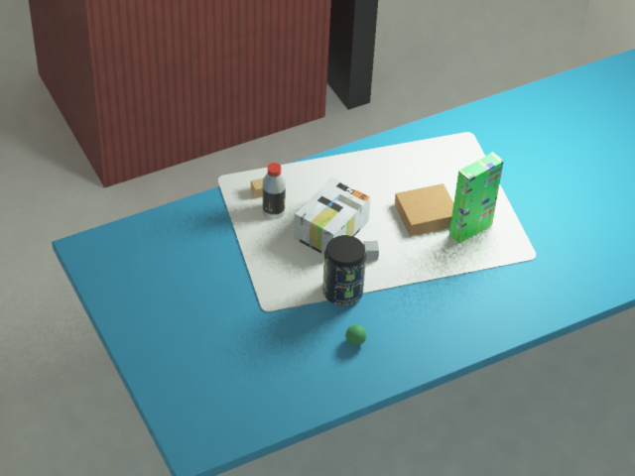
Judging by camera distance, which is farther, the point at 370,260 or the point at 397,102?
the point at 397,102

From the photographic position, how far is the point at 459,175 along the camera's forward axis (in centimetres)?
303.4

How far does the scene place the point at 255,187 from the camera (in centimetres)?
320.6

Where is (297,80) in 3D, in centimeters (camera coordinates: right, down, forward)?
(-5.9, -46.0, 430.2)

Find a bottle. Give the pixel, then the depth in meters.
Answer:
(274, 192), 3.124 meters

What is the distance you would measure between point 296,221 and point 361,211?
0.466ft

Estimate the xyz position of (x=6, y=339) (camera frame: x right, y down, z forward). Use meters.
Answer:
(-0.812, 0.266, 3.844)

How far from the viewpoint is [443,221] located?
316.2cm

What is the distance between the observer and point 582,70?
3.562 meters

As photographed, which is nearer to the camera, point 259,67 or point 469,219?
point 469,219

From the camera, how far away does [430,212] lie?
3164mm

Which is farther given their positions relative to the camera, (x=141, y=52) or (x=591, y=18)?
(x=591, y=18)

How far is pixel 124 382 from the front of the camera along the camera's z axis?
289.0 centimetres

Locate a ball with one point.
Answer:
(355, 335)

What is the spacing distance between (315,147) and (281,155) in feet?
0.350

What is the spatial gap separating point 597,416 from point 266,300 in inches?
44.59

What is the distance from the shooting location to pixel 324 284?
300.6 centimetres

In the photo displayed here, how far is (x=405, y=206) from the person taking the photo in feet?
10.412

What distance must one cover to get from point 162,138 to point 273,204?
1.128 meters
